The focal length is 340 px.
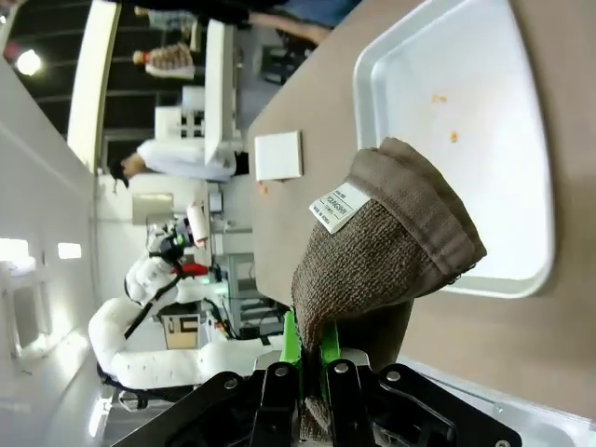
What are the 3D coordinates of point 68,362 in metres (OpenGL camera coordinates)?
(-2.639, -1.526, -3.055)

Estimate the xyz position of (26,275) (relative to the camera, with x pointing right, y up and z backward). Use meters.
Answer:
(-2.464, -0.411, -2.355)

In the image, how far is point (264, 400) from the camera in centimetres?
9.1

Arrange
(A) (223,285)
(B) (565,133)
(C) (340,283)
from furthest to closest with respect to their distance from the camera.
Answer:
(A) (223,285)
(B) (565,133)
(C) (340,283)

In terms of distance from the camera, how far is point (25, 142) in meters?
2.39

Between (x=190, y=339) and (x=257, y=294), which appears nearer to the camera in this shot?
(x=257, y=294)

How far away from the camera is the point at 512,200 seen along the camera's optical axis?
295 mm

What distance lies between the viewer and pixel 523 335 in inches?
11.11

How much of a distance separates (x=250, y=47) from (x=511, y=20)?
11.828 ft

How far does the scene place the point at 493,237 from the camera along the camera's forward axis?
321 mm

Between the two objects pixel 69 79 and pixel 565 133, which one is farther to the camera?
pixel 69 79

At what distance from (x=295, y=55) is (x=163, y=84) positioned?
372.3cm

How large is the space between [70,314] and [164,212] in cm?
262.6

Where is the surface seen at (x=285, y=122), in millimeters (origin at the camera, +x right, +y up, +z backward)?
(-34, 284, -870)

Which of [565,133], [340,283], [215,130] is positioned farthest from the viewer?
[215,130]

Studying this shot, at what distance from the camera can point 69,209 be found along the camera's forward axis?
3859 mm

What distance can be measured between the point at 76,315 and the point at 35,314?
55.49 inches

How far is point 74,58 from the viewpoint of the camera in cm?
435.1

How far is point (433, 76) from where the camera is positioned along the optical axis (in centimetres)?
38.2

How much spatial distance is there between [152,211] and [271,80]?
3.78 meters

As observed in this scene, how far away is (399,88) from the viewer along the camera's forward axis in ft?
1.46

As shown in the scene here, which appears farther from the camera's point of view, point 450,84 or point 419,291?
point 450,84

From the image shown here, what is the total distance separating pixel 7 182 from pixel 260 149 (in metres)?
2.66
